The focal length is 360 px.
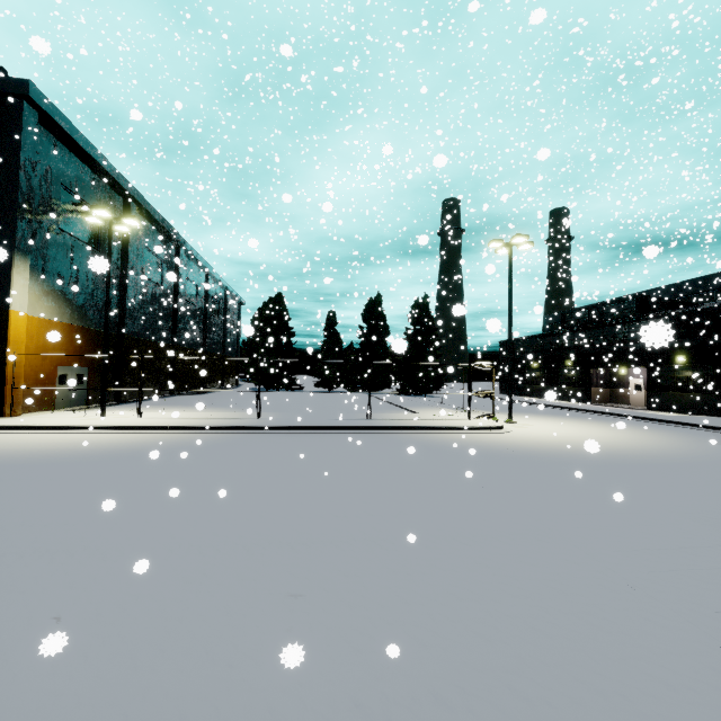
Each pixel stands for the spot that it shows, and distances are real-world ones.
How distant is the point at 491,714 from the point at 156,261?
37.7 m

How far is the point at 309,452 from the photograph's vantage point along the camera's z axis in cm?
1179

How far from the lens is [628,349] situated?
103ft

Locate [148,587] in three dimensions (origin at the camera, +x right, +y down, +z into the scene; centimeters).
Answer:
(-250, 268, 425)

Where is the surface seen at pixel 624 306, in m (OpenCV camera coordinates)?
(26.06, -5.28, 35.56)

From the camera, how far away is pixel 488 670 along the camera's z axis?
3.14 meters

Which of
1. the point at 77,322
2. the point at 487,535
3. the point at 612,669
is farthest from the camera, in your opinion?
the point at 77,322

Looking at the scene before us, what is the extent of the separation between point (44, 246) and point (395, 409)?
2269 centimetres

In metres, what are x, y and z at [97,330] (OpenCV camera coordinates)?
(-17.56, -1.99, 24.06)

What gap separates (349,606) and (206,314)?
4770 centimetres

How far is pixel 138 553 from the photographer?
5.03m

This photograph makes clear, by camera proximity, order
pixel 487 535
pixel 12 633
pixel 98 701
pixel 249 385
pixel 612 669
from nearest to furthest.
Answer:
pixel 98 701, pixel 612 669, pixel 12 633, pixel 487 535, pixel 249 385

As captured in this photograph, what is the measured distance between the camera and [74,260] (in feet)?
71.1

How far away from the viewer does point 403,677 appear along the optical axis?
306 cm

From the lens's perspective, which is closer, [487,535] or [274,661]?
[274,661]

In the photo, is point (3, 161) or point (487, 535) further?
point (3, 161)

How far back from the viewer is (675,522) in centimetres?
657

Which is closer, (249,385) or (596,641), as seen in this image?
(596,641)

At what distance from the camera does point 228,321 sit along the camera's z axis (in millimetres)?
59594

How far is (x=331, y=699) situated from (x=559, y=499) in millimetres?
6592

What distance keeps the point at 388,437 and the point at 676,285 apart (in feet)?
221

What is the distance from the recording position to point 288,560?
16.2 feet

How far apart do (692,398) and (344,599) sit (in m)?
32.5
